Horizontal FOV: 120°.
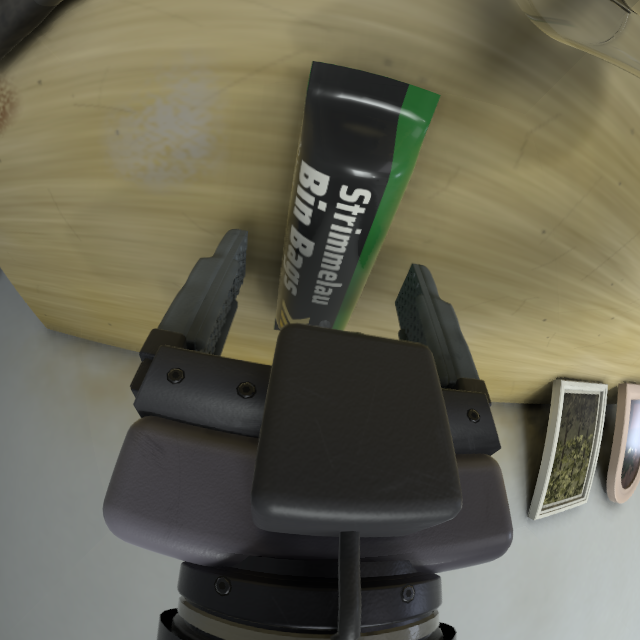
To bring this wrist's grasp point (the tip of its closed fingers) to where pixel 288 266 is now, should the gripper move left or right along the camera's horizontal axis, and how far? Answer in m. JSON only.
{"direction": "left", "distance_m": 0.020}

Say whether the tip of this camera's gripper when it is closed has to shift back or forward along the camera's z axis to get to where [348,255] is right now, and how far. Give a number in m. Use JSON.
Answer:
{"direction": "back", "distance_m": 0.024}

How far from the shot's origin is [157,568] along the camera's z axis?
0.22m

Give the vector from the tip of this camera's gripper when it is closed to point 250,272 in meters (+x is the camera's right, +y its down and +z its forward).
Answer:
(-0.055, -0.008, 0.065)

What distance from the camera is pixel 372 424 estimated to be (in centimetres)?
4.4

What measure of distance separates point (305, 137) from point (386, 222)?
1.94 inches

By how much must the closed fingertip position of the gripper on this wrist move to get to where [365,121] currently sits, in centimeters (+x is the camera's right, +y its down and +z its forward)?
(1.4, -5.0, -5.6)

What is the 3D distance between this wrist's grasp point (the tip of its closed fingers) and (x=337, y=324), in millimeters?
40

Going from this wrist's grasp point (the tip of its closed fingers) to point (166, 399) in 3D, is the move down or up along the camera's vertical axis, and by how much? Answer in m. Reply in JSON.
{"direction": "down", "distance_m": 0.045}

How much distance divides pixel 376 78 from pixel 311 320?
0.13 metres

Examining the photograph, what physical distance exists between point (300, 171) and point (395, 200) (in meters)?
0.04

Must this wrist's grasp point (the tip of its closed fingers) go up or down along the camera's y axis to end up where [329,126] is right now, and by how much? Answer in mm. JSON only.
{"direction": "up", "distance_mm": 46}

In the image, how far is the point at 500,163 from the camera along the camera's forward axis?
0.13m

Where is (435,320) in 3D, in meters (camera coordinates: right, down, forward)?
(0.047, 0.000, 0.119)

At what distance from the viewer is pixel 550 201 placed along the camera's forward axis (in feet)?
0.47

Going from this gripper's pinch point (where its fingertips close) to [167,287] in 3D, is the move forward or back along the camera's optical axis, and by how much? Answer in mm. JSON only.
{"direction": "forward", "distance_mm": 85}

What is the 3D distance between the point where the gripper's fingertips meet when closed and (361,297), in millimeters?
85

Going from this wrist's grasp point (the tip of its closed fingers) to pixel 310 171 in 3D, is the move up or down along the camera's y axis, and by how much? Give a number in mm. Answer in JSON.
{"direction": "up", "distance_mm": 29}

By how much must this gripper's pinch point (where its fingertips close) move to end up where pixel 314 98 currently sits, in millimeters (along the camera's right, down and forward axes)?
(-6, -61, -57)

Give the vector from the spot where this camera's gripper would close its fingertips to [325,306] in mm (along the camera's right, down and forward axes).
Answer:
(-1, 20, 7)
